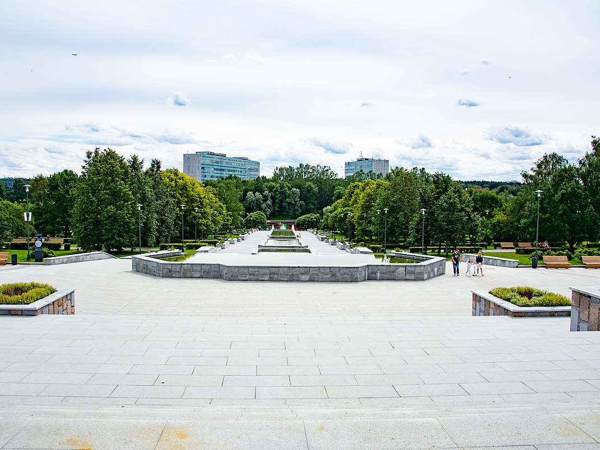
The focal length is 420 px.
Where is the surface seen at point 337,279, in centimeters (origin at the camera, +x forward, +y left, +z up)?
(1618, -142, -210)

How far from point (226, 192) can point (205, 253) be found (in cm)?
4695

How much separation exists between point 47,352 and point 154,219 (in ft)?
92.5

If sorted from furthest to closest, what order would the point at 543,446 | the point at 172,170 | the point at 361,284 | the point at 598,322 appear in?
the point at 172,170
the point at 361,284
the point at 598,322
the point at 543,446

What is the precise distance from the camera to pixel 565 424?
3958mm

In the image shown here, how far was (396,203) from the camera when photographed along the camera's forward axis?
124 feet

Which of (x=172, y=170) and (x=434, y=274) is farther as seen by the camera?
(x=172, y=170)

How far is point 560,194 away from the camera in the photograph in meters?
32.9

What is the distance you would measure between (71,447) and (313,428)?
2007 millimetres

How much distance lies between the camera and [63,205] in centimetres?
4554

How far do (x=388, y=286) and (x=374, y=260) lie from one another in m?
3.68

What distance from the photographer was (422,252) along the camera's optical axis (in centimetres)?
3139

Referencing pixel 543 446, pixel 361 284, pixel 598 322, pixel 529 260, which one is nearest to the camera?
pixel 543 446

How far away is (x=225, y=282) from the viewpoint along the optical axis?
15677 millimetres

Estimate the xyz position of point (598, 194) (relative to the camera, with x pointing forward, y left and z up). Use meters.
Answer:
(32.96, -22.78, 2.30)

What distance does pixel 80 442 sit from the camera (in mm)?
3413

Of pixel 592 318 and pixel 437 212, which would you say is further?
pixel 437 212

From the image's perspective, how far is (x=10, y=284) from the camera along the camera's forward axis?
966cm

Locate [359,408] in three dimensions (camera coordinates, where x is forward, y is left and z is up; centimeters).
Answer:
(437, -61, -189)

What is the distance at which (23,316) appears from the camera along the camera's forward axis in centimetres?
833

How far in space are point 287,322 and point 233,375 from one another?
127 inches

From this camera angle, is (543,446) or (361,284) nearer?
(543,446)

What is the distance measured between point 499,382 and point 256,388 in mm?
2903
